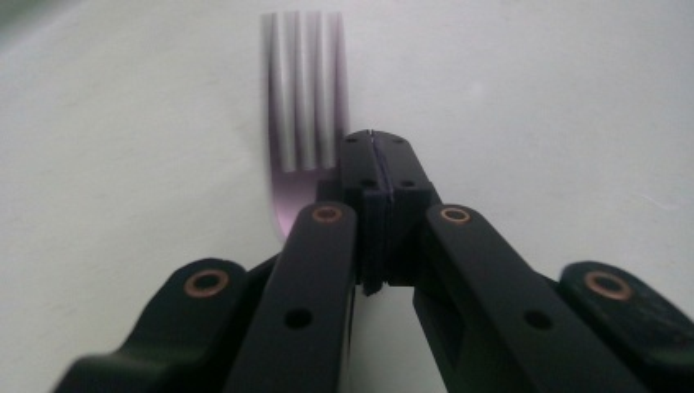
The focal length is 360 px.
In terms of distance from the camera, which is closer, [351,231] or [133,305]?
[351,231]

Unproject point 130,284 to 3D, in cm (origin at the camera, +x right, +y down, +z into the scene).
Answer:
(-5.7, 2.3, 9.3)

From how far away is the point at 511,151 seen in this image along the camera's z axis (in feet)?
0.390

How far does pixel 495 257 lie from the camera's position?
2.50 inches

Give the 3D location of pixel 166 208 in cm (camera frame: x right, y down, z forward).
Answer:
(-4.9, 0.3, 9.6)

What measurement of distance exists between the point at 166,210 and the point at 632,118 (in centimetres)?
16.2

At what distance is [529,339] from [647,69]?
0.142 m

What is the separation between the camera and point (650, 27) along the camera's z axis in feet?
0.446

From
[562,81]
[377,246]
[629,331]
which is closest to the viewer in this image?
[629,331]

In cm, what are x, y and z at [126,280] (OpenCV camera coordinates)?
(-5.8, 2.2, 9.3)

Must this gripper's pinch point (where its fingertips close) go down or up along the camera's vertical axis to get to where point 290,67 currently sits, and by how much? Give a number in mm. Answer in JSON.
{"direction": "up", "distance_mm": 34}

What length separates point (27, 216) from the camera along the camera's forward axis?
0.293 ft

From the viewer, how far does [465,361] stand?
6.0cm

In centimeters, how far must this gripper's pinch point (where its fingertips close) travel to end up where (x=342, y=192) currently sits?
2.8

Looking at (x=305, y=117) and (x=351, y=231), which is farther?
(x=305, y=117)

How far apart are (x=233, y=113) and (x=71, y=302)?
0.064 m

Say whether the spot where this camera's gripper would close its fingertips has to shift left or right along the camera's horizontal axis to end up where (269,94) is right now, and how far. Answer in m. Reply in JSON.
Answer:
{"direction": "left", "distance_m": 0.028}

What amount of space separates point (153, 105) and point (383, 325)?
9.1 cm

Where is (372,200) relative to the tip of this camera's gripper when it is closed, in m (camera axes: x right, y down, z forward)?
(0.001, 0.005, -0.030)

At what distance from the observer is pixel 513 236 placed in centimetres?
11.6

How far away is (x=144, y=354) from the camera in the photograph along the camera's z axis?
0.047 metres

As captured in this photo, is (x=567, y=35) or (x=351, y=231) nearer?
(x=351, y=231)

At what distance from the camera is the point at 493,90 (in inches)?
4.71

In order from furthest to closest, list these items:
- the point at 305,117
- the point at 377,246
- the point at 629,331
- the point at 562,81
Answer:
the point at 562,81
the point at 305,117
the point at 377,246
the point at 629,331

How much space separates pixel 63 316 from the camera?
0.292 ft
